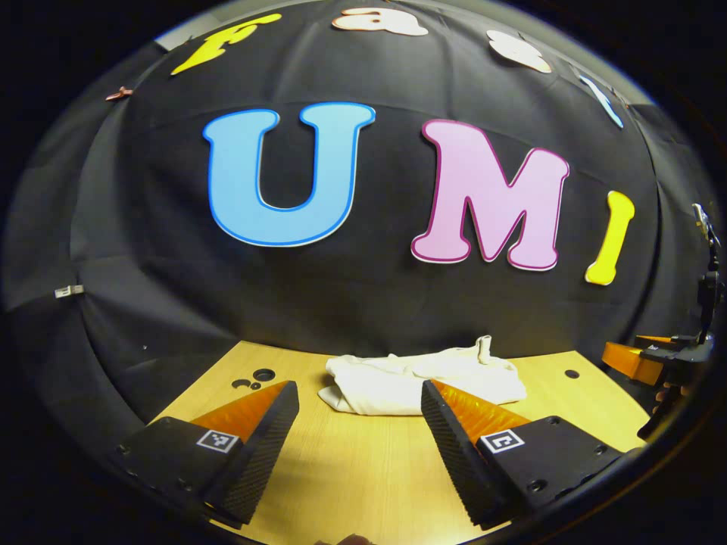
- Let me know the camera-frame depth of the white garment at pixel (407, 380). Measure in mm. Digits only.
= 435
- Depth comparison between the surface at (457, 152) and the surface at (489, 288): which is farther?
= surface at (489, 288)
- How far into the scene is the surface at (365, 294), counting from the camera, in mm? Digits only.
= 506
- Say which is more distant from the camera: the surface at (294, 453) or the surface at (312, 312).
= surface at (312, 312)
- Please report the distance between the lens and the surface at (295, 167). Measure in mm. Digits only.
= 410
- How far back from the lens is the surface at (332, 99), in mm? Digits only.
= 366
